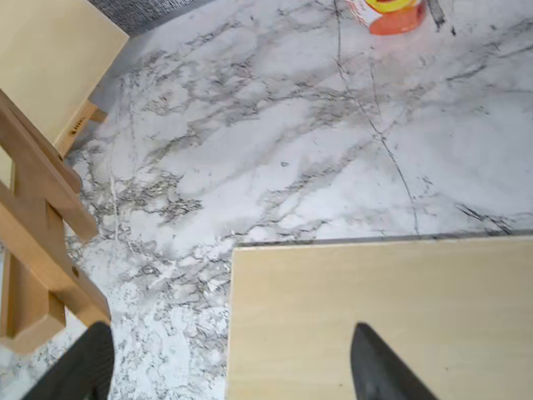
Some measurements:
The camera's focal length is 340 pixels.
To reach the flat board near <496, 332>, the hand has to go right.
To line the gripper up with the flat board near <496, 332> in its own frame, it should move 0.18 m to the right and 0.12 m down.
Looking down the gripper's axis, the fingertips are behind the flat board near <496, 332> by 0.10 m.
